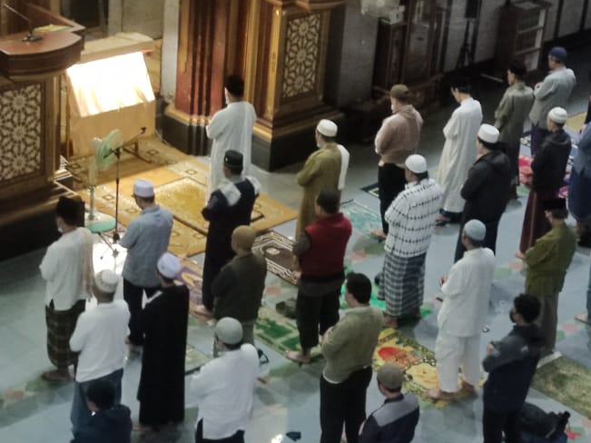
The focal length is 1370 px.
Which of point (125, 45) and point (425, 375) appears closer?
point (425, 375)

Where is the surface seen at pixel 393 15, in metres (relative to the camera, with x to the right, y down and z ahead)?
(0.99, -2.07, 13.82)

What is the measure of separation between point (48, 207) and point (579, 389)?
4.55 meters

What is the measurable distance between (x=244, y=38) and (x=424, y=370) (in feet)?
14.2

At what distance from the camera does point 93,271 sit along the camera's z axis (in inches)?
361

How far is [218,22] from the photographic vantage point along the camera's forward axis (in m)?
13.0

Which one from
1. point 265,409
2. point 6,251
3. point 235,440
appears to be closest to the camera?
point 235,440

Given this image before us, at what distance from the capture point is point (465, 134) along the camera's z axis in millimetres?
11885

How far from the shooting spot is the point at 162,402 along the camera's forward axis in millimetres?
9001

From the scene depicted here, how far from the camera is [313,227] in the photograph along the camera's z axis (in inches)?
378

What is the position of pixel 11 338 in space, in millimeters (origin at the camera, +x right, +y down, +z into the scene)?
(-2102, 863, 10133)

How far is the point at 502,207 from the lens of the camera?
11.0 metres

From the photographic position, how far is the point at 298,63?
1325 cm

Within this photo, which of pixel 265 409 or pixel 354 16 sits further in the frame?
pixel 354 16

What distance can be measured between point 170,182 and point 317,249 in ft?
12.0

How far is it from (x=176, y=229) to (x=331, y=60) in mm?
2860

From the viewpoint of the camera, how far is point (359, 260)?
11.8 metres

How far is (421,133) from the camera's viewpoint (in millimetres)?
14648

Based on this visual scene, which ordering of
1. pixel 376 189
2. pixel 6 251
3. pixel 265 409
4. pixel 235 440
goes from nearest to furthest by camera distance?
1. pixel 235 440
2. pixel 265 409
3. pixel 6 251
4. pixel 376 189

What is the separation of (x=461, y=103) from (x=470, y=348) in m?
2.97

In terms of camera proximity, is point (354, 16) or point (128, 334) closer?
point (128, 334)

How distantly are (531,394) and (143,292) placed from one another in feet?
9.85

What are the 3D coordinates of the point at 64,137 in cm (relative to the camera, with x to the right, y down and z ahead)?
(-214, -78, 1271)
